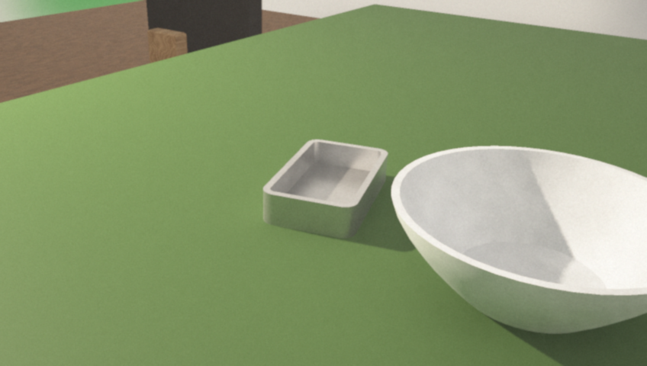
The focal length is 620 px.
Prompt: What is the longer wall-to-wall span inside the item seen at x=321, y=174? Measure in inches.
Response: approx. 2.4 in

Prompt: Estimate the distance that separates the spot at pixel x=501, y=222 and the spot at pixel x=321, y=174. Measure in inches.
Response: approx. 3.6 in

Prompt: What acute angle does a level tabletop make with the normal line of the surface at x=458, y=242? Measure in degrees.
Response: approx. 45°

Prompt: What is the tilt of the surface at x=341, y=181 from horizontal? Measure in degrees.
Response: approx. 0°

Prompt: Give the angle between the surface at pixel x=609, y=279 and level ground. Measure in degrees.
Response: approx. 45°

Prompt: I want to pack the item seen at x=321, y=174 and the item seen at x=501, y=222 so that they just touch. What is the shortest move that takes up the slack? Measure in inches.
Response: approx. 1.0 in

